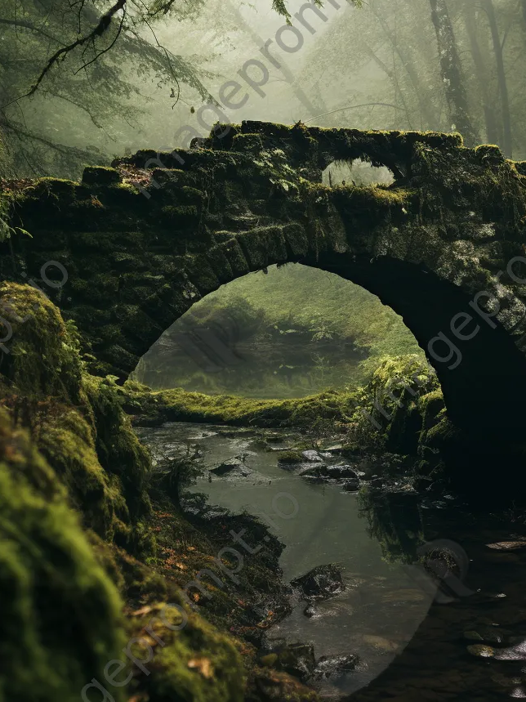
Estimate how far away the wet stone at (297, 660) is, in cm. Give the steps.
Edge pixels: (277, 660), (316, 660)
Real size ≈ 25.3 cm
Apparent size = 316 − 277 = 39 px
Focal length ≈ 630 px
Depth = focal length × real size / apparent size = 630 × 25.3 / 39 = 408.7 cm
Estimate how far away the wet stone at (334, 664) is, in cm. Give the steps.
Edge pixels: (313, 669), (362, 664)
Real size ≈ 32.5 cm
Apparent size = √((362 − 313)² + (669 − 664)²) = 49 px
Depth = focal length × real size / apparent size = 630 × 32.5 / 49 = 417.9 cm
